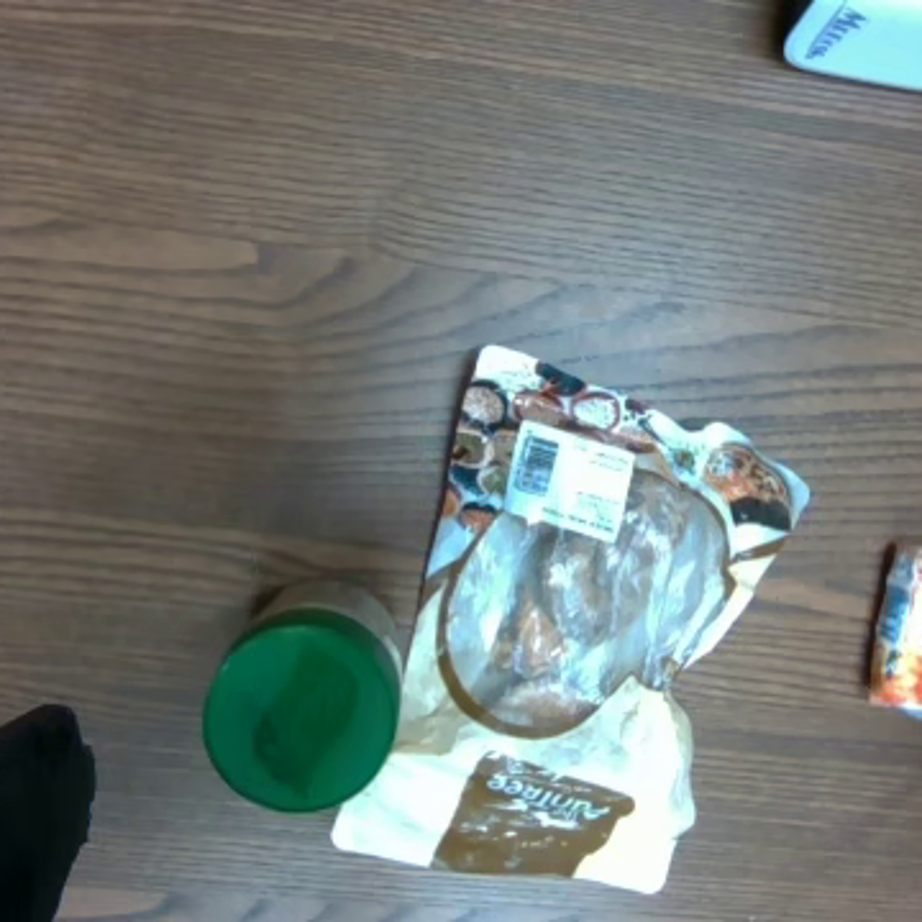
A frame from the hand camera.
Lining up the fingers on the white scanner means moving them 16.5 centimetres right and 7.8 centimetres up.
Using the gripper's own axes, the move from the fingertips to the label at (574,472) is 3.0 centimetres right, 8.1 centimetres down and 23.3 centimetres forward.
